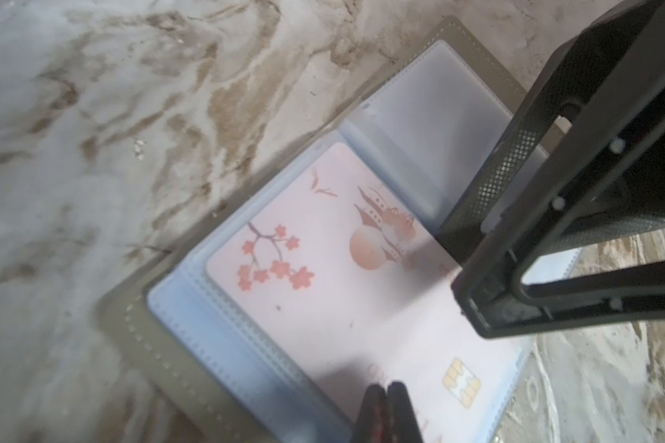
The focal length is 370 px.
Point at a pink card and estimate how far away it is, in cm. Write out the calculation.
Position in the image: (334, 272)
Opposite edges: (270, 202), (483, 421)
Size in pixels = √((483 - 270)² + (421 - 202)²) = 305 px
Physical size ≈ 8.6 cm
Distance from the camera = focal length × physical size / size in pixels = 370 × 8.6 / 305 = 10.4 cm
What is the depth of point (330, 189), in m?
0.12
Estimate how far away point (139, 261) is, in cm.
9.7
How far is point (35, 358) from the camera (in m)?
0.08
